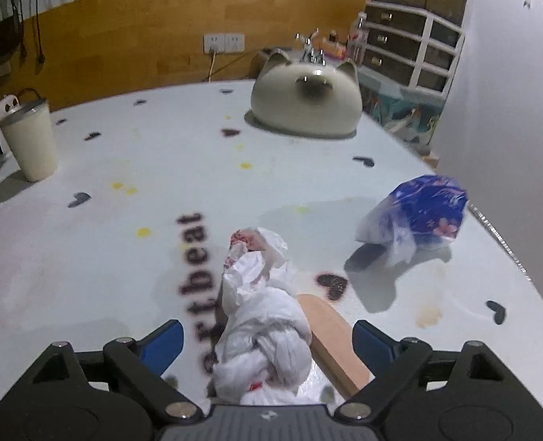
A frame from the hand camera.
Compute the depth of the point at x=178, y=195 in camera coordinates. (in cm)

about 30.5 centimeters

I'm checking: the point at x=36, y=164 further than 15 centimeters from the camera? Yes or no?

yes

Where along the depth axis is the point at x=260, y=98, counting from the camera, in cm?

about 42.6 centimeters

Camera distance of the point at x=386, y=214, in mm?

about 206 millimeters

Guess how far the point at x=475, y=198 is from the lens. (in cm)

about 85.7 centimeters

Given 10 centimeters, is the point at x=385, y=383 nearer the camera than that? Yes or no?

yes

